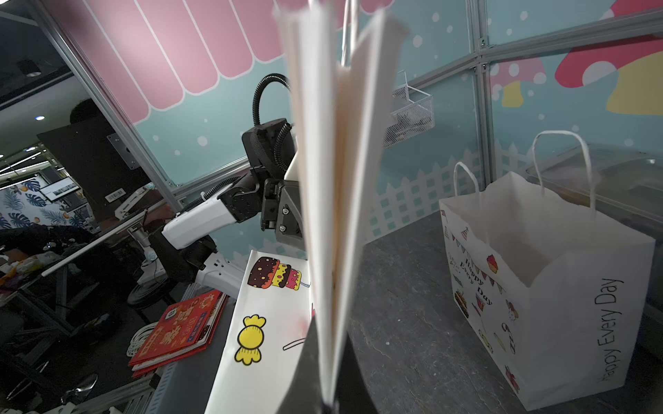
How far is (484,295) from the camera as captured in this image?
371 mm

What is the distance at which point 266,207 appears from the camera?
0.333 meters

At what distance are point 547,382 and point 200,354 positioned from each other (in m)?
0.817

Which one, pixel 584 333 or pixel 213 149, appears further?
pixel 213 149

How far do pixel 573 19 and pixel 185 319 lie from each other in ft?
4.235

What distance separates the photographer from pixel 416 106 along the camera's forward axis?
1.978 ft

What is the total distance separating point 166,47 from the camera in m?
0.595

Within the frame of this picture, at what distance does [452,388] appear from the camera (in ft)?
1.392

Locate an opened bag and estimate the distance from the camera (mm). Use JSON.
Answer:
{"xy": [538, 286], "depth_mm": 265}

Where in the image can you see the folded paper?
[323,143]

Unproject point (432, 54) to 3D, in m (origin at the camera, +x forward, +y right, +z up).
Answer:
(0.698, 0.319, 0.411)

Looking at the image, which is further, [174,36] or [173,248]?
[174,36]

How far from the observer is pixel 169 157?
69.1 cm

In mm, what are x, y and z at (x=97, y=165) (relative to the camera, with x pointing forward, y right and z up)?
(704, -696, 99)

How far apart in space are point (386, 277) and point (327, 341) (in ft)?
2.209

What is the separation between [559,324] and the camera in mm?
294

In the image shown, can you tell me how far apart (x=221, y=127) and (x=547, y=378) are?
836 mm

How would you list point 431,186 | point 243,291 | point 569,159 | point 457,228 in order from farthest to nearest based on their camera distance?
point 431,186
point 569,159
point 457,228
point 243,291

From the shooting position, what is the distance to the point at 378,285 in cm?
67.4
